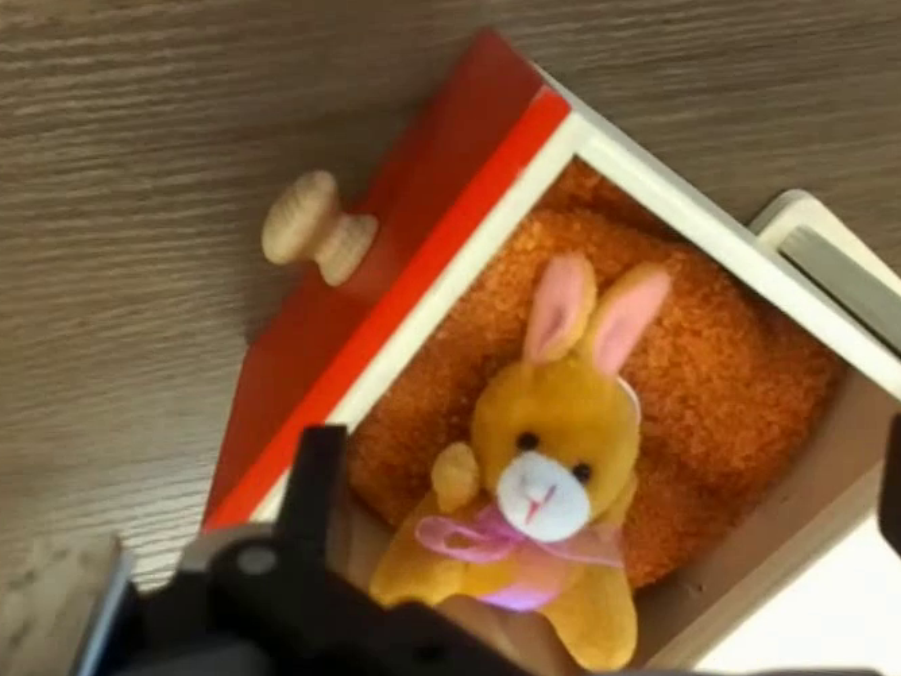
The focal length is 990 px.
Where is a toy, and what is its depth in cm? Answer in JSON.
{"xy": [505, 539], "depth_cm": 22.8}
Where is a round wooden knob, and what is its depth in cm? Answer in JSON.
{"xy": [325, 235], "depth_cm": 24.1}
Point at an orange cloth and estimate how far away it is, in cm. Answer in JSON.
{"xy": [733, 374], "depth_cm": 23.1}
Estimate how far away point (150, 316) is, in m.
0.296
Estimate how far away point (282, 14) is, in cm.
26.0
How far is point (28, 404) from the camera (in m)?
0.305
